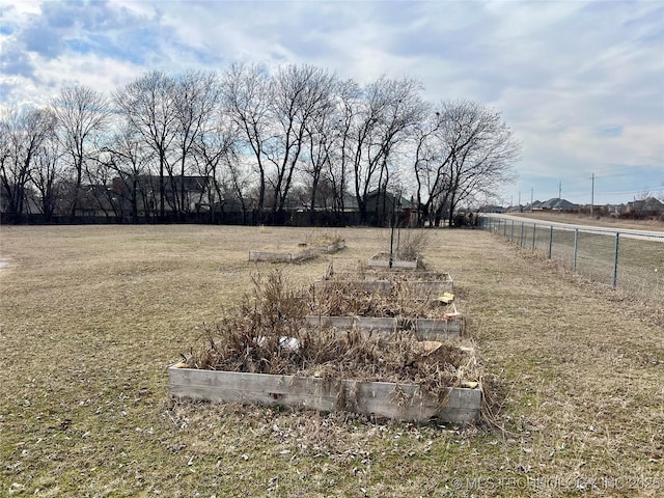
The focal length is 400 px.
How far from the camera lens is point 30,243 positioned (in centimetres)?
1673

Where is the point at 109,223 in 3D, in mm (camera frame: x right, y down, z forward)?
(-19991, -2283, 35906)

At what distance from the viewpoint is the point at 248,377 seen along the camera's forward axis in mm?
3086

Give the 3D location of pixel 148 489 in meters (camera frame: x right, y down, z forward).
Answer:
(-1.00, 1.31, 2.19)

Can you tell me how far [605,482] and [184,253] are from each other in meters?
12.4

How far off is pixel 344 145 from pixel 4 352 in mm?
32647

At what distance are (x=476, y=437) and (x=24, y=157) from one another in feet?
144

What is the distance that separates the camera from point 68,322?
535 cm

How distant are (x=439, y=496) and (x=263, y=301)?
2.95 metres

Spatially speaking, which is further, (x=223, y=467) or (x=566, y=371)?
(x=566, y=371)

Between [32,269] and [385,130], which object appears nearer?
[32,269]

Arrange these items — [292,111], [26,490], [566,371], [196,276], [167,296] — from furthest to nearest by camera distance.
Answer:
[292,111] → [196,276] → [167,296] → [566,371] → [26,490]

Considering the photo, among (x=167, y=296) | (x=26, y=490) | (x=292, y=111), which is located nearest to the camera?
(x=26, y=490)

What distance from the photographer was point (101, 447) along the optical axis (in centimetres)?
256

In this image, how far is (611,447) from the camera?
8.45 ft

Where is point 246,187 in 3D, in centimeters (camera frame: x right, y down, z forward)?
(-806, -582, 3766)

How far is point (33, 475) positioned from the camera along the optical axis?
2.31 m

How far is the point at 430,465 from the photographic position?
2404 millimetres

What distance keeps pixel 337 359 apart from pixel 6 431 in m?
2.38

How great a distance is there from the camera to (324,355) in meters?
3.40

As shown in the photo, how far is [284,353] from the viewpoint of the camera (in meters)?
3.44

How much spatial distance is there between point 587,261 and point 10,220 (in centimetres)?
4223

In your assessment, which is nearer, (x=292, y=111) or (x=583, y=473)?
(x=583, y=473)
